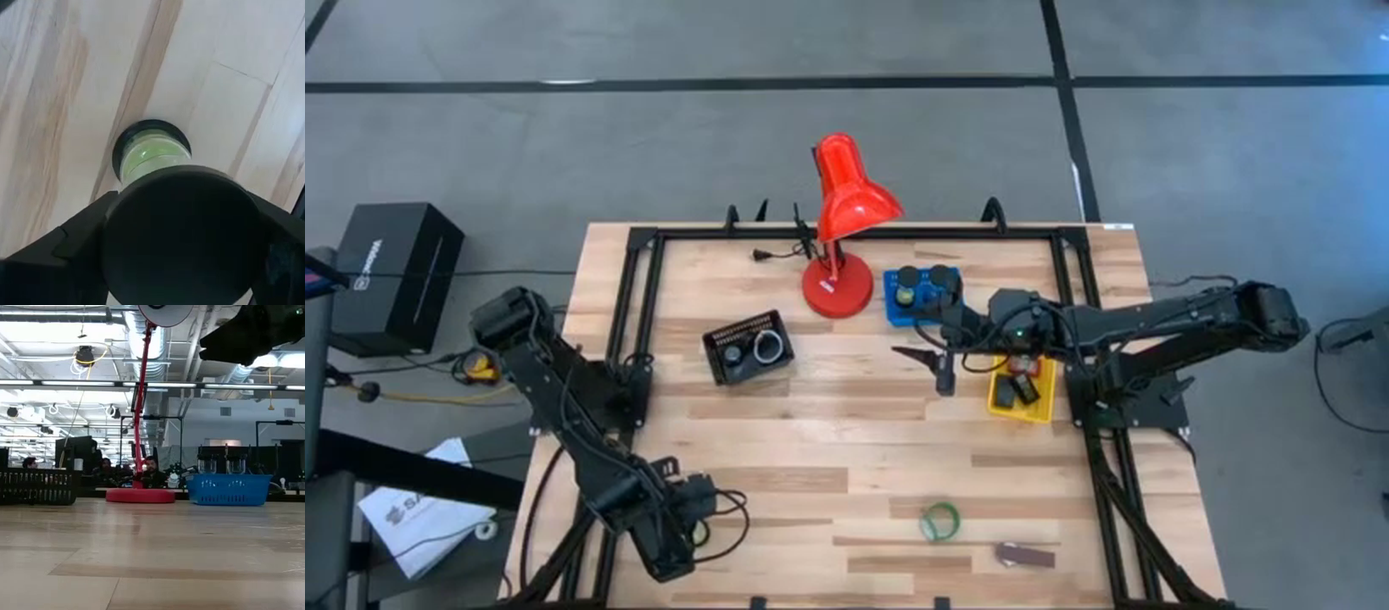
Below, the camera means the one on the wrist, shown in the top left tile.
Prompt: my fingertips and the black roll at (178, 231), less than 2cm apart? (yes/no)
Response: No

